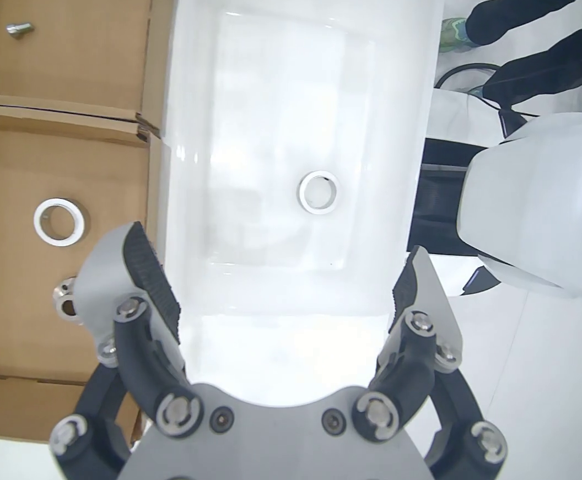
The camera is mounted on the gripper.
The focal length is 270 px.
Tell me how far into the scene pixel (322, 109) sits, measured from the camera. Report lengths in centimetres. roughly 29.0 centimetres
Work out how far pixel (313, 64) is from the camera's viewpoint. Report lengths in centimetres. roughly 27.8 centimetres
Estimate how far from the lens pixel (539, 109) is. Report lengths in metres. roughly 1.178 metres
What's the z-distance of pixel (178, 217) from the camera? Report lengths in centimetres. roughly 27.9 centimetres
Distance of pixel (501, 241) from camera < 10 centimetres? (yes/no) no
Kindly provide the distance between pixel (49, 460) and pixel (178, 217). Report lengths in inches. roughly 14.9 inches
